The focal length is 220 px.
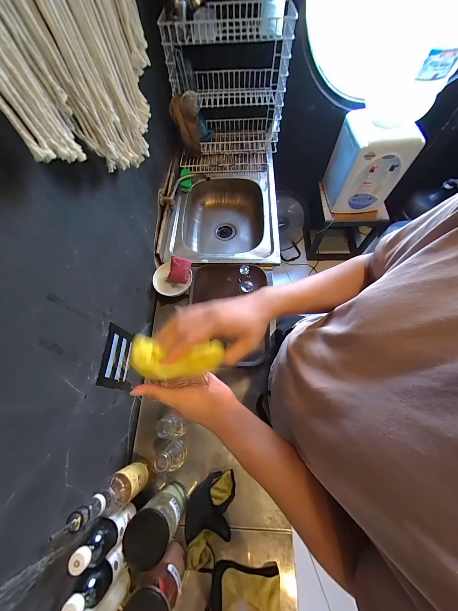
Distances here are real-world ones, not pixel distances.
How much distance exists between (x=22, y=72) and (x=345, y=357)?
0.53 meters

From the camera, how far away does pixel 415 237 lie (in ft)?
0.94

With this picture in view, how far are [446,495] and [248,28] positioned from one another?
137.5cm

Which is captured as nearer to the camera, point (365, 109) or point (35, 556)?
point (35, 556)

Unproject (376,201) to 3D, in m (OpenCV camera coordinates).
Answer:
(0.871, -0.615, 1.290)

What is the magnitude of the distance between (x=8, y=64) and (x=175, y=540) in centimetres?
94.2

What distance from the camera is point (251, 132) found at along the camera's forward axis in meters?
1.17

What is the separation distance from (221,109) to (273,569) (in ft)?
5.34

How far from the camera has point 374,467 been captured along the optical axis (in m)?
0.19

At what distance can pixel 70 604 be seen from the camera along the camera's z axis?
38.0 centimetres

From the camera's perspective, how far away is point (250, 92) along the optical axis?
3.201ft

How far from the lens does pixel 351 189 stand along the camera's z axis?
1.22 metres

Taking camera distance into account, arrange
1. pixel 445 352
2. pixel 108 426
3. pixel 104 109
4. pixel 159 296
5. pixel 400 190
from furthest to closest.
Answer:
pixel 400 190 → pixel 159 296 → pixel 108 426 → pixel 104 109 → pixel 445 352

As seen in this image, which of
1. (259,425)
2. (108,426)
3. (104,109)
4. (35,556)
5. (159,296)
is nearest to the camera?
(259,425)

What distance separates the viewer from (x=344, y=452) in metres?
0.22

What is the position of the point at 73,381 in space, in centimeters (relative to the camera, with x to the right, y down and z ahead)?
(-30.8, 15.0, 43.2)

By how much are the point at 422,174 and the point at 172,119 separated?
1.46m

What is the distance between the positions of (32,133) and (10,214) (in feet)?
0.42

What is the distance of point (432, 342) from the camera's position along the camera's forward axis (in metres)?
0.19

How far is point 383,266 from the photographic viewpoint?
0.34 metres

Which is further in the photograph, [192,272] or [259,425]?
[192,272]

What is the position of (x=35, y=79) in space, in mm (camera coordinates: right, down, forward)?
(-259, -301, 292)
